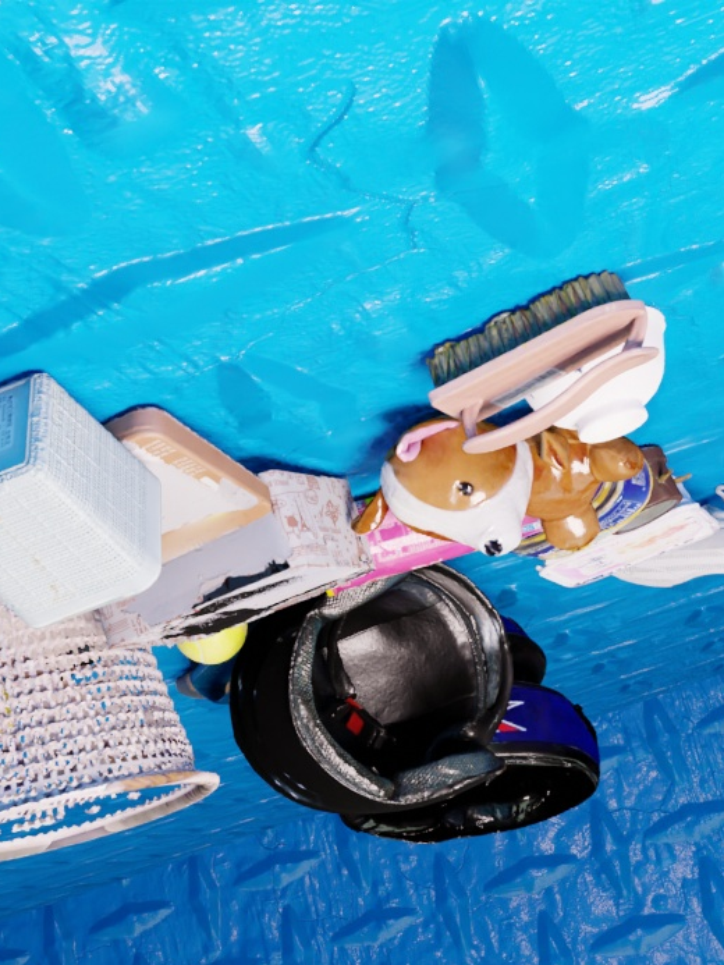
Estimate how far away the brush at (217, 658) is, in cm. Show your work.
Edge pixels: (213, 632), (213, 703)
Actual size across the view ≈ 7.2 cm
Size in the image = 703 − 632 = 71 px
Focal length ≈ 1280 px
Distance = focal length × actual size ÷ size in the image = 1280 × 7.2 ÷ 71 = 129.8 cm
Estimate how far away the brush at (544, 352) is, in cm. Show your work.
Edge pixels: (425, 359), (665, 359)
Actual size across the view ≈ 15.3 cm
Size in the image = 665 − 425 = 240 px
Distance = focal length × actual size ÷ size in the image = 1280 × 15.3 ÷ 240 = 81.6 cm
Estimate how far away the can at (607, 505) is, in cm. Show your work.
Edge pixels: (512, 553), (651, 491)
Actual size across the view ≈ 13.4 cm
Size in the image = √((651 − 512)² + (553 − 491)²) = 152 px
Distance = focal length × actual size ÷ size in the image = 1280 × 13.4 ÷ 152 = 112.8 cm
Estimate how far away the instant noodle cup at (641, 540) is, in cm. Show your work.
Edge pixels: (550, 581), (706, 510)
Actual size across the view ≈ 17.3 cm
Size in the image = √((706 − 550)² + (581 − 510)²) = 171 px
Distance = focal length × actual size ÷ size in the image = 1280 × 17.3 ÷ 171 = 129.5 cm
